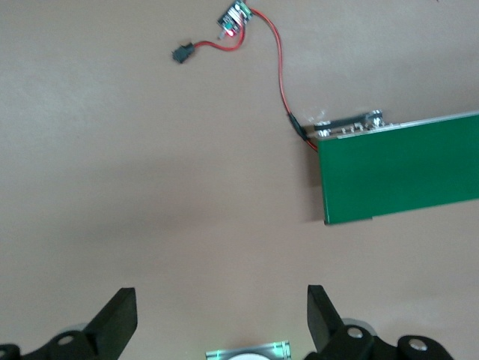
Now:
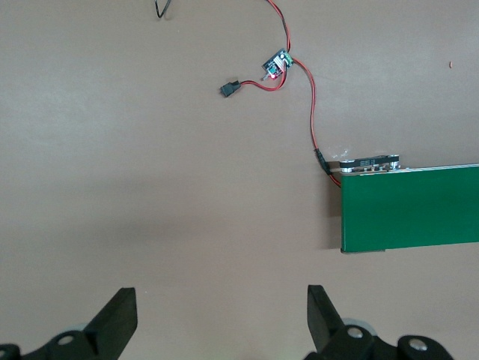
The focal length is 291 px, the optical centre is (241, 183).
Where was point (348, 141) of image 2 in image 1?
[324, 100]
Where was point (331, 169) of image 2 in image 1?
[307, 135]
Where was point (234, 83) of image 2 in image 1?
[187, 46]
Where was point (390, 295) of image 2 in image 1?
[383, 263]
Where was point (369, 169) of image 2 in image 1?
[348, 131]
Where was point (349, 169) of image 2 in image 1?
[326, 133]
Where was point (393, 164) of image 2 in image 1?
[376, 122]
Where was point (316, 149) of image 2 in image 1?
[288, 113]
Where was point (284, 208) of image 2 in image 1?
[260, 183]
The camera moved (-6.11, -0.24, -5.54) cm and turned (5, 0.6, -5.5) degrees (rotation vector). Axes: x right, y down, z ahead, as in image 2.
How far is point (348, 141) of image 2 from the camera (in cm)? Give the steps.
In image 1: (324, 100)
Lens distortion: small
Without the rotation = (324, 100) rotated by (-5, -0.6, 5.5) degrees = (325, 135)
Shift in x = 325 - 348 = -23 px
Pixels from centre = 325 - 241 = 84 px
Depth = (focal length * move right - pixels from centre * move ahead) / shift = (291 * (-6.11) - 84 * (-5.54)) / (-23) = (-1778.01 - (-465.36)) / (-23) = -1312.65 / (-23) = 57.1 cm
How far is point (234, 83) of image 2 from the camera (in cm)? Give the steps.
In image 1: (187, 46)
Lens distortion: small
Without the rotation = (187, 46) rotated by (-5, -0.6, 5.5) degrees = (198, 71)
Shift in x = 198 - 234 = -36 px
Pixels from centre = 198 - 241 = -43 px
Depth = (focal length * move right - pixels from centre * move ahead) / shift = (291 * (-6.11) - (-43) * (-5.54)) / (-36) = (-1778.01 - 238.22) / (-36) = -2016.23 / (-36) = 56.0 cm
